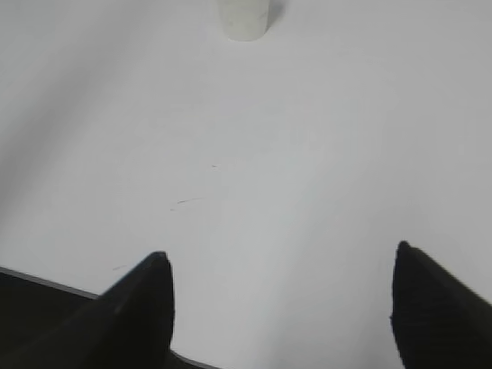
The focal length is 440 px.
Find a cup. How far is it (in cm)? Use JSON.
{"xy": [242, 9], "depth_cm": 47.9}
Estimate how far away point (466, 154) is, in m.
0.428
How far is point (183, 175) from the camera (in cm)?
40.3
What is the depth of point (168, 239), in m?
0.365
